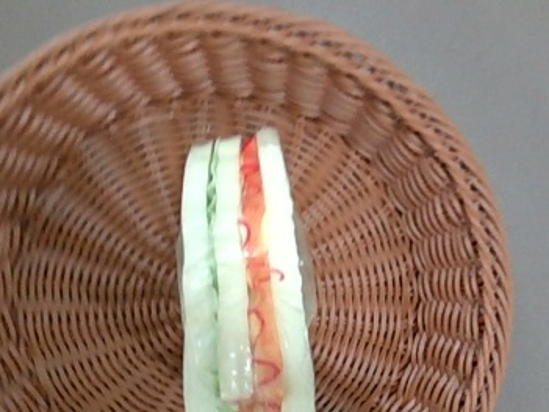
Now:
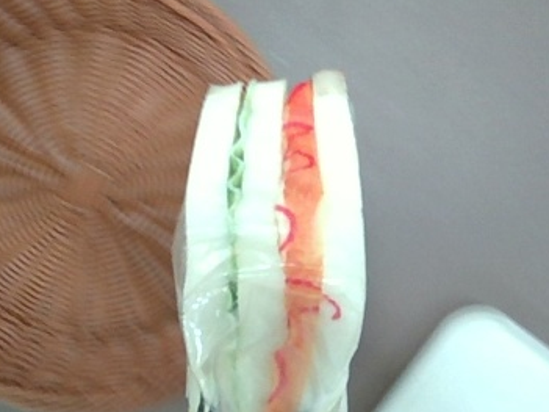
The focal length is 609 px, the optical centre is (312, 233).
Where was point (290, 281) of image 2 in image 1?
moved
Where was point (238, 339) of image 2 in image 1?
moved
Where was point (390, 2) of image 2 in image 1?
out of view
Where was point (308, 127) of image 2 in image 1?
moved
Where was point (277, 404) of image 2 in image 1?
moved
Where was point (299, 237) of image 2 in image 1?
moved
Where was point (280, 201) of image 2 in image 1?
moved
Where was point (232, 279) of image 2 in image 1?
moved
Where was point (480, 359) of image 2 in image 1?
out of view
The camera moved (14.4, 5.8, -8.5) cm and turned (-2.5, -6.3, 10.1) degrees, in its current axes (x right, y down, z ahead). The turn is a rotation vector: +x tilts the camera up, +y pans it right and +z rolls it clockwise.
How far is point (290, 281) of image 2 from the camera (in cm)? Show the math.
Same point in image 1: it moved, so can't triangulate
Depth by eye ≈ 13.8 cm
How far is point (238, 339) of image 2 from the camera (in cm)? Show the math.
Same point in image 1: it moved, so can't triangulate
Depth by eye ≈ 13.6 cm
